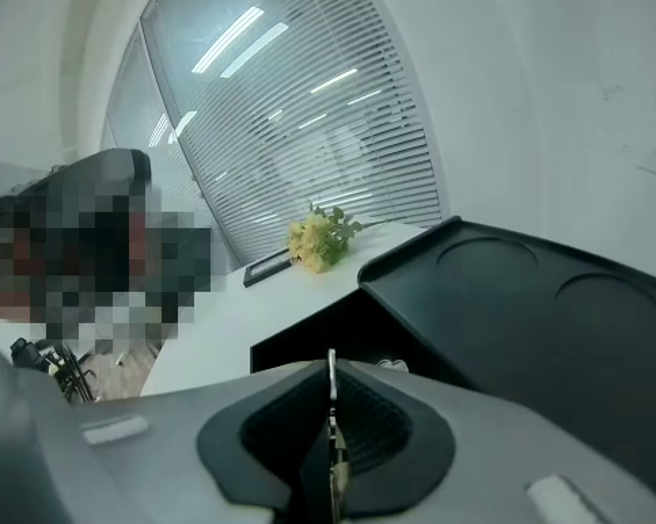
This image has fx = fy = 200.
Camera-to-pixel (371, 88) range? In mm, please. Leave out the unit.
491
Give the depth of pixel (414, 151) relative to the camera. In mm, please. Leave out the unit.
552
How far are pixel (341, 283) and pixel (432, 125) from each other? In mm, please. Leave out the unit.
525
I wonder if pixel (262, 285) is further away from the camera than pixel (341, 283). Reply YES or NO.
YES.
